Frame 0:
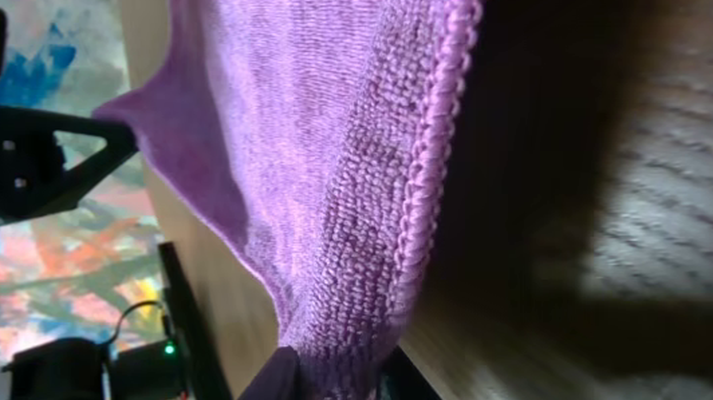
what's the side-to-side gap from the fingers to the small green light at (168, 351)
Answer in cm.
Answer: left 17.3 cm
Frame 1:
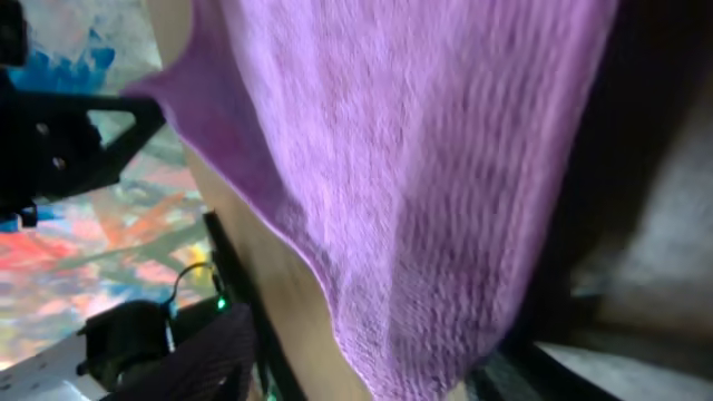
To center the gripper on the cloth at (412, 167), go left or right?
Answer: right
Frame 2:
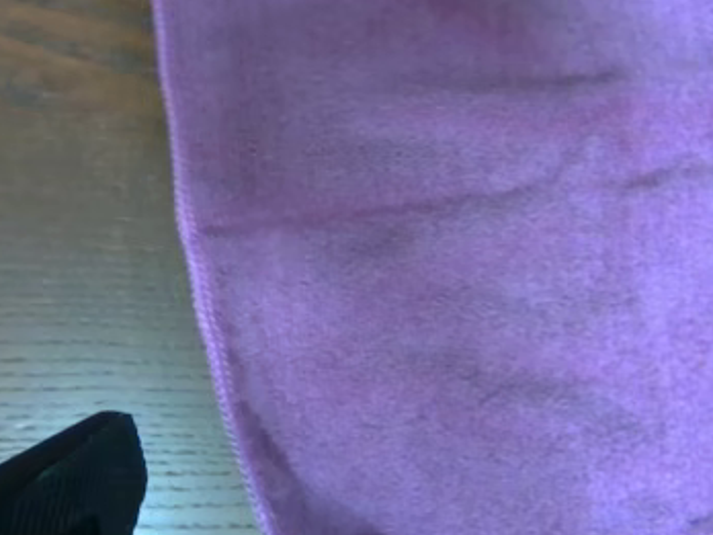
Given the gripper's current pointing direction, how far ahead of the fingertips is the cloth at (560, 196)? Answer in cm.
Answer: around 16.3 cm
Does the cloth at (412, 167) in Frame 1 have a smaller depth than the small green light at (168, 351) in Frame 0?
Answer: yep
